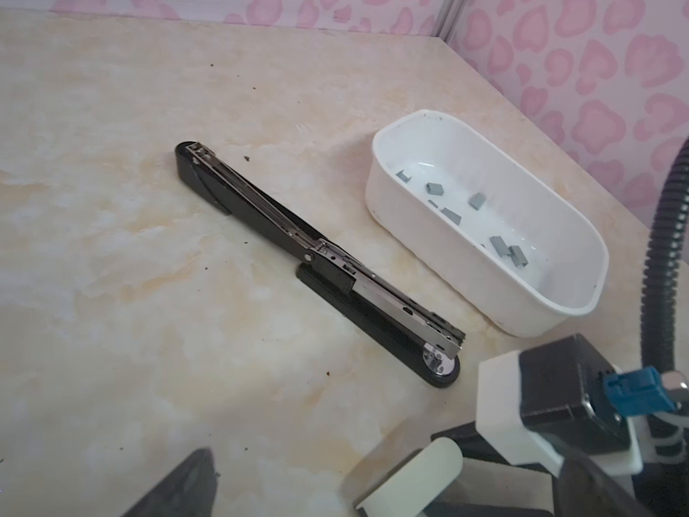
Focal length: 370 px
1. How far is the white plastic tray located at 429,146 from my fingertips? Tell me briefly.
From the end effector fingertips to the white plastic tray located at 429,146 it is 39.6cm.
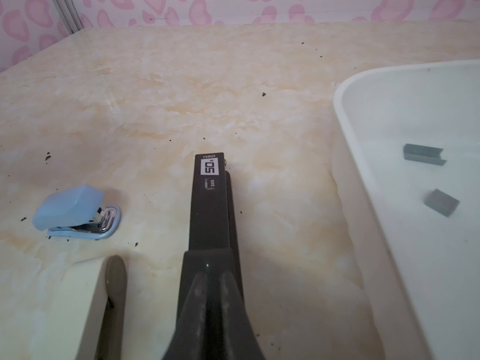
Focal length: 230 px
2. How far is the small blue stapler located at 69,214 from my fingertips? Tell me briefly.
From the end effector fingertips to the small blue stapler located at 69,214 it is 11.8cm.
